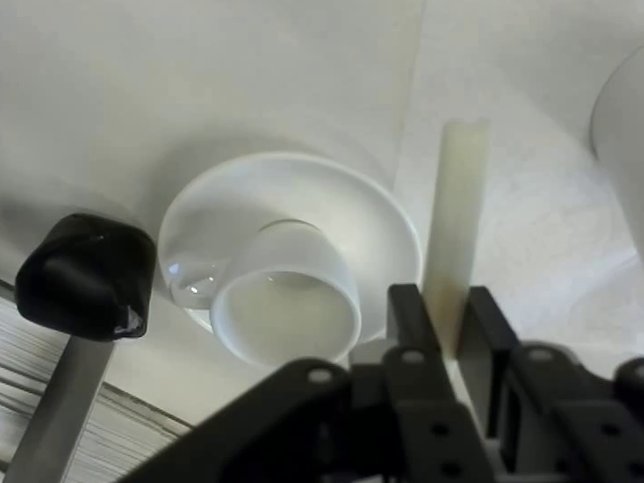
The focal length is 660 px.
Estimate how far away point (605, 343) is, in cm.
35.6
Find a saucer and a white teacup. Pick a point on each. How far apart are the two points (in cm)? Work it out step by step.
Saucer: at (269, 187), depth: about 28.7 cm
White teacup: at (277, 296), depth: about 27.7 cm
Difference across the image: about 4.7 cm
Depth difference = 28.7 - 27.7 = 1.0 cm
Total distance = sqrt(difference across the image^2 + depth difference^2) = sqrt(4.7^2 + 1.0^2) = 4.8 cm
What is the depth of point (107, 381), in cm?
38.8
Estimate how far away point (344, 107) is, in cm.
27.6
